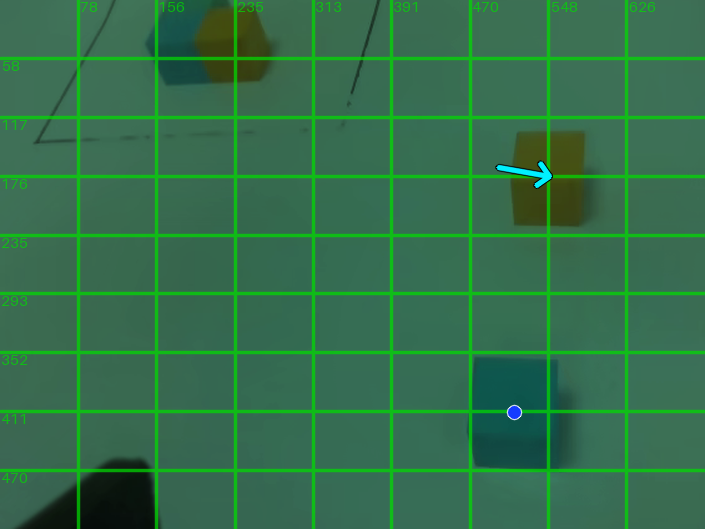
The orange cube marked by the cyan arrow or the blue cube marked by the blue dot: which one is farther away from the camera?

the orange cube

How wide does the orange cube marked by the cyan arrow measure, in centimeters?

4.0 centimeters

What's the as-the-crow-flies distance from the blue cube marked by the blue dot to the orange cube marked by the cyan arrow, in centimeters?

15.1 centimeters

